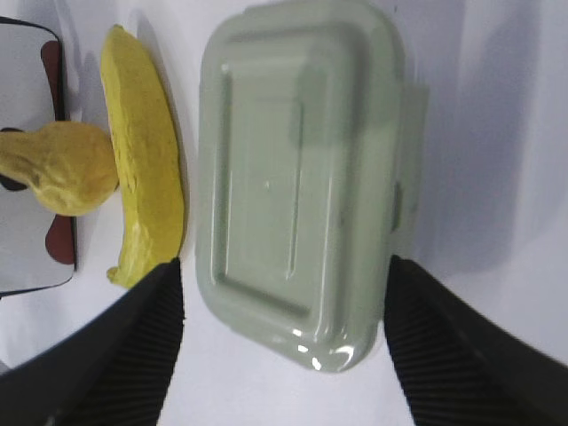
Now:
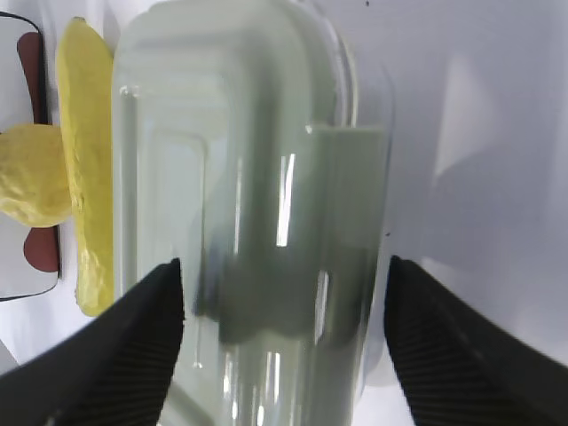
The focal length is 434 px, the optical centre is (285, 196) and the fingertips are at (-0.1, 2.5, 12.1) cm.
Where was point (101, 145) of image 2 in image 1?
[149, 133]
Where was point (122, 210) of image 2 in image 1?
[218, 164]
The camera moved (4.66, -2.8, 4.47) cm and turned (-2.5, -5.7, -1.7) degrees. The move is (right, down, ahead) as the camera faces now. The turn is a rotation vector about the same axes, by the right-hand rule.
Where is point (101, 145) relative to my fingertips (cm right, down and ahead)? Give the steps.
Same point in image 1: (149, 133)
Lens distortion: small
Without the rotation = (149, 133) rotated by (2.5, 5.7, 1.7) degrees = (196, 112)
Parallax in x = 196 - 101 = 95 px
Pixels from centre = 196 - 285 = -89 px
Depth = (focal length × move right - pixels from centre × move ahead) / parallax = (434 × 4.66 - (-89) × 4.47) / 95 = (2022.44 - (-397.83)) / 95 = 2420.27 / 95 = 25.5 cm
Right of the camera = (x - centre x) × depth / focal length = (101 - 285) × 25.5 / 434 = -10.8 cm
Down from the camera = (y - centre y) × depth / focal length = (145 - 196) × 25.5 / 434 = -3.0 cm
Offset = (right, down, depth) - fingertips = (-10.8, -3.0, 25.5) - (-0.1, 2.5, 12.1) = (-10.7, -5.5, 13.4) cm
Between the fingers? no
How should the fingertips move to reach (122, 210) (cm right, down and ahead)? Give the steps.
Same point in image 1: (218, 164)
Lens distortion: small
Without the rotation = (218, 164) rotated by (2.5, 5.7, 1.7) degrees = (263, 144)
Parallax in x = 263 - 122 = 141 px
Pixels from centre = 263 - 285 = -22 px
Depth = (focal length × move right - pixels from centre × move ahead) / parallax = (434 × 4.66 - (-22) × 4.47) / 141 = (2022.44 - (-98.34)) / 141 = 2120.78 / 141 = 15.0 cm
Right of the camera = (x - centre x) × depth / focal length = (122 - 285) × 15.0 / 434 = -5.6 cm
Down from the camera = (y - centre y) × depth / focal length = (210 - 196) × 15.0 / 434 = 0.5 cm
Offset = (right, down, depth) - fingertips = (-5.6, 0.5, 15.0) - (-0.1, 2.5, 12.1) = (-5.5, -2.0, 2.9) cm
Between the fingers? no
